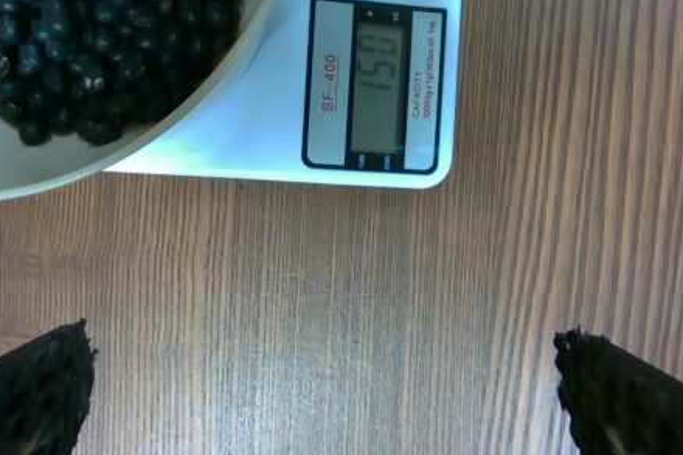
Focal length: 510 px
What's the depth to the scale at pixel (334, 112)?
20 cm
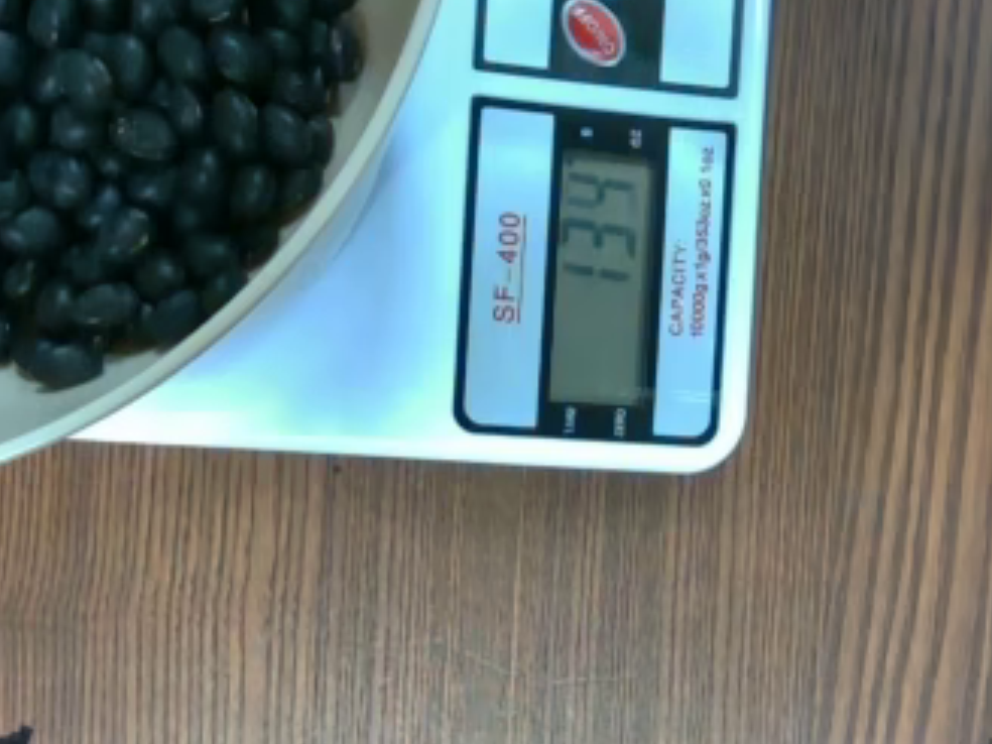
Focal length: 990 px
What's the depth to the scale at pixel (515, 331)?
20 cm
